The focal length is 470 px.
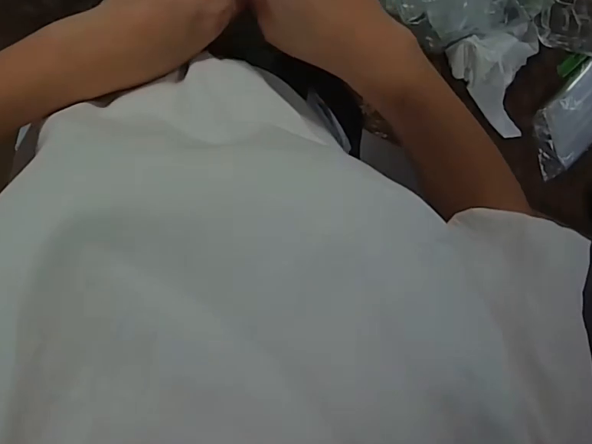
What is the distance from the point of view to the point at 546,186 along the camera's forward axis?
0.667 meters

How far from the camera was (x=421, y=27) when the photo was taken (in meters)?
0.499

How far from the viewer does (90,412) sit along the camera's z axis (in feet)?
0.442

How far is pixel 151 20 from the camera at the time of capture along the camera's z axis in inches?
9.19

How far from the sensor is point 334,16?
246 millimetres

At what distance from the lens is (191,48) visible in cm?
25.5

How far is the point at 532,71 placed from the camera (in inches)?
22.01

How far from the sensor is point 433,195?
1.002ft

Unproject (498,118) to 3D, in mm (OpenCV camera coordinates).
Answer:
(278, -124, 580)

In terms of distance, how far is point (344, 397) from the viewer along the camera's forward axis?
16.1cm
